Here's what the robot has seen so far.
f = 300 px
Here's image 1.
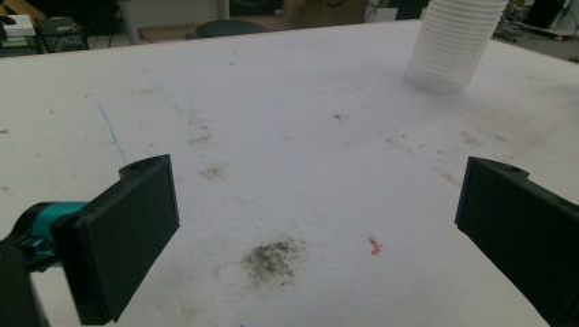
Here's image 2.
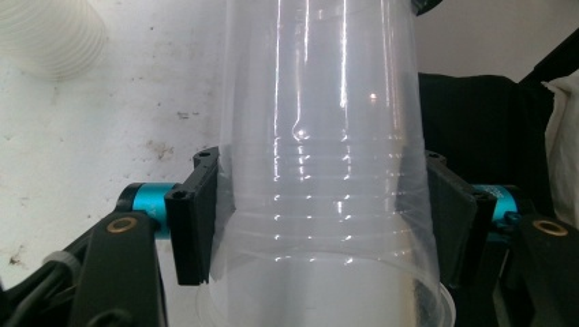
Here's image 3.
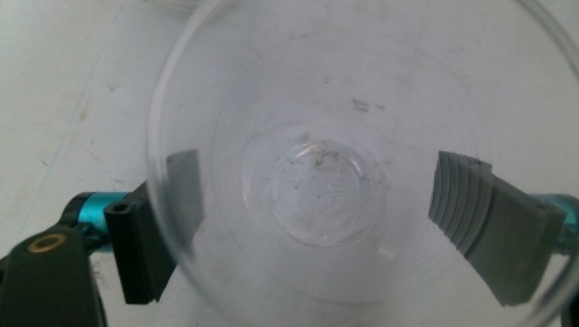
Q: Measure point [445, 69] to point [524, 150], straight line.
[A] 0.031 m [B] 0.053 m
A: [B] 0.053 m
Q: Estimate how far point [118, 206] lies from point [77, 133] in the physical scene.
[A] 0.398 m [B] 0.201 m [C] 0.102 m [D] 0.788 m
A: [C] 0.102 m
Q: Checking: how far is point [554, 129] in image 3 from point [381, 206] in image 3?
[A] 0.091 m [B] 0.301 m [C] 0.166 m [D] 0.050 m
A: [A] 0.091 m
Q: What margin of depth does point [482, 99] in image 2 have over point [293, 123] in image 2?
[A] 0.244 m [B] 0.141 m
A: [A] 0.244 m
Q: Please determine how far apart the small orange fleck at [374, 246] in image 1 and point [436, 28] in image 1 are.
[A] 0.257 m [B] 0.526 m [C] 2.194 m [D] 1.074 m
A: [A] 0.257 m
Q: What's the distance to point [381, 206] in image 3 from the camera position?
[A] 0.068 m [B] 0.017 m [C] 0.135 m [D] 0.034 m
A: [C] 0.135 m
